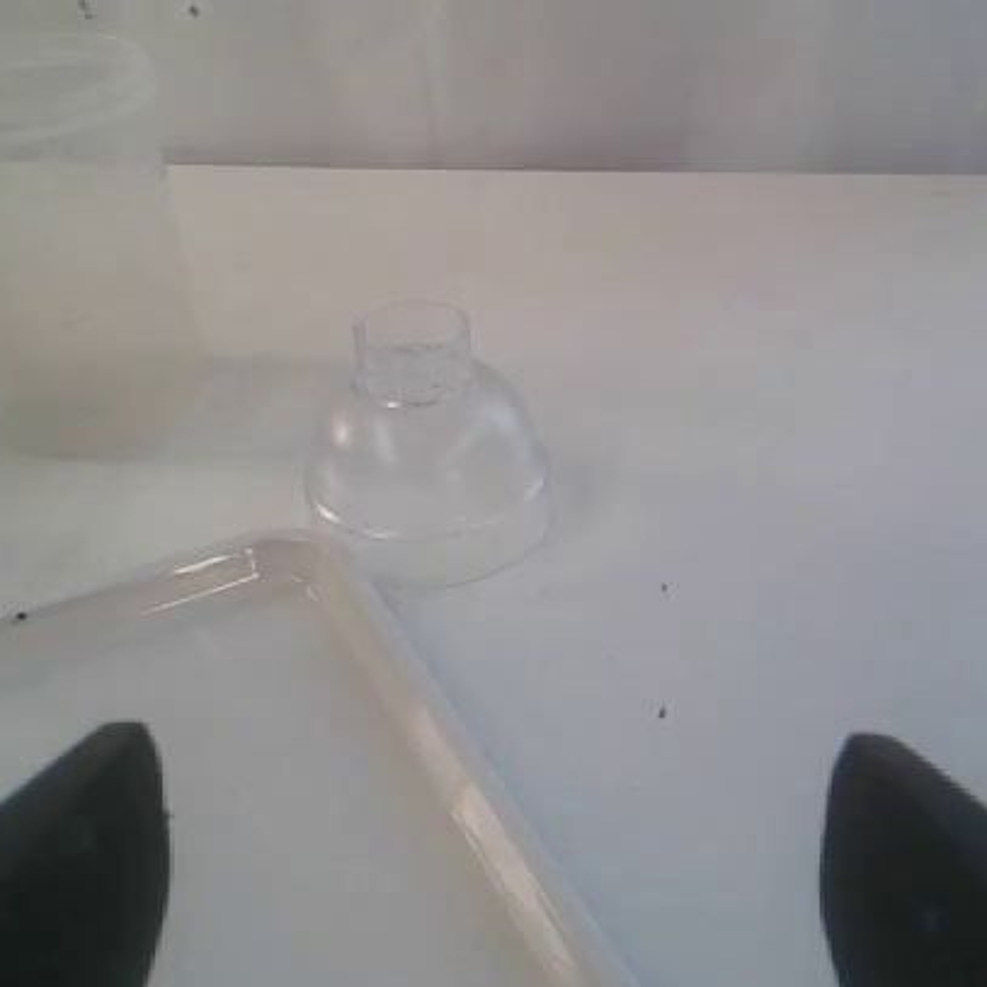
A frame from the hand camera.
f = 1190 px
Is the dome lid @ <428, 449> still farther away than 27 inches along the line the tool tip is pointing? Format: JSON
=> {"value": false}
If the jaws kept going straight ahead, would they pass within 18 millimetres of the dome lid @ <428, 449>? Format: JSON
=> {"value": false}
